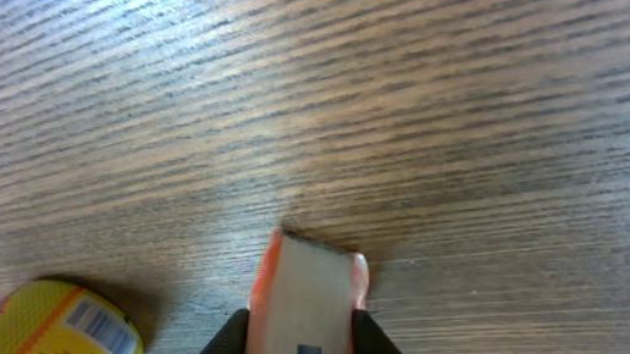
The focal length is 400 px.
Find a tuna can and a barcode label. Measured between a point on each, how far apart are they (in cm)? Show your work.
Tuna can: at (51, 349), depth ≈ 11.9 cm
Barcode label: at (92, 319), depth ≈ 13.2 cm
Offset in the image plane ≈ 0.7 cm
Depth offset = 13.2 − 11.9 = 1.3 cm
Total distance = √(offset in the image plane² + depth offset²) = √(0.7² + 1.3²) = 1.5 cm
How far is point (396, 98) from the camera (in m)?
0.084
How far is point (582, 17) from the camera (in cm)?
7.0
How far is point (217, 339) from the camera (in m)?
0.075
